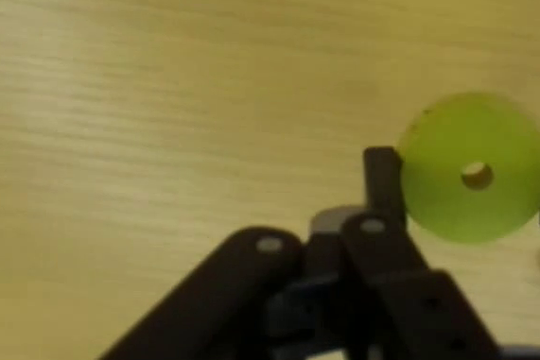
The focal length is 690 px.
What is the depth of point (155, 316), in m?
0.10
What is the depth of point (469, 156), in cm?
15.8
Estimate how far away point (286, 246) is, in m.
0.12
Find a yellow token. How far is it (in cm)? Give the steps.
Location: (444, 207)
Endpoints: (466, 93), (486, 242)
Apparent size = √((486 − 466)² + (242 − 93)²) = 150 px
Actual size ≈ 3.5 cm
Distance from the camera = focal length × actual size ÷ apparent size = 690 × 3.5 ÷ 150 = 16.1 cm
